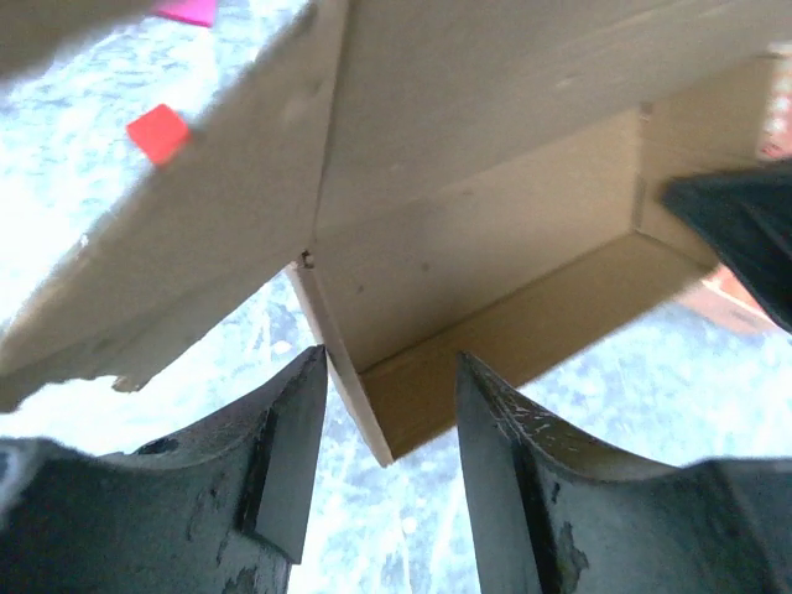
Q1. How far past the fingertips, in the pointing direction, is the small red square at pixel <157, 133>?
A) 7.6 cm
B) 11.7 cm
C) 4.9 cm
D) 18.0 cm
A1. D

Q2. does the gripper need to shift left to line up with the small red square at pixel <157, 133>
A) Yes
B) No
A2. A

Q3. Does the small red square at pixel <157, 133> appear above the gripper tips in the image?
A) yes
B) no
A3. A

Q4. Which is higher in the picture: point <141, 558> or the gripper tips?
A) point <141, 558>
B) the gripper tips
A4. B

